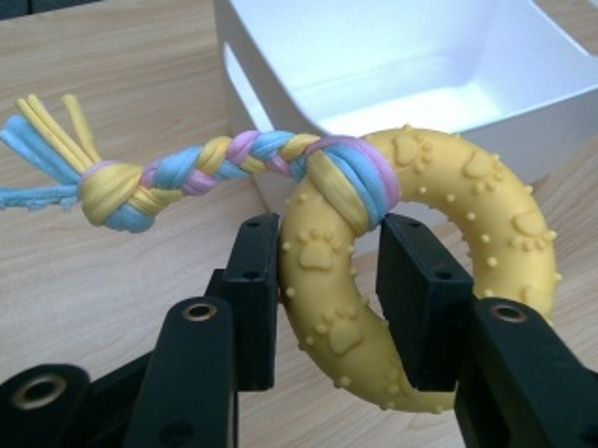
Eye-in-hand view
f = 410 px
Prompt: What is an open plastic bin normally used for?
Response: Storing or holding things

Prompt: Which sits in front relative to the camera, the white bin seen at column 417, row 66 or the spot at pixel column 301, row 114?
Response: spot at pixel column 301, row 114

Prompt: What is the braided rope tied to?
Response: The yellow ring

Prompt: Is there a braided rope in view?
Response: Yes, a braided rope in several colours is in view.

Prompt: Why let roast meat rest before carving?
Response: Resting helps the meat keep more of its juices when it is cut.

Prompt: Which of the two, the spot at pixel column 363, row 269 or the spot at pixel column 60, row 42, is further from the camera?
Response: spot at pixel column 60, row 42

